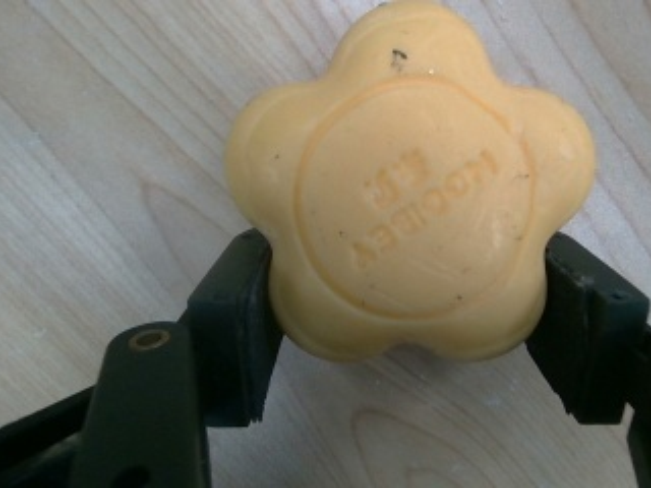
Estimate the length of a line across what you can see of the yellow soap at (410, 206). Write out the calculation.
Physical span ≈ 6.0 cm
Opposite edges: (268, 92), (539, 310)
Apparent span = √((539 - 268)² + (310 - 92)²) = 348 px
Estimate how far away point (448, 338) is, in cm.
7.5
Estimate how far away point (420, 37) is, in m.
0.068
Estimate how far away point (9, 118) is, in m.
0.100
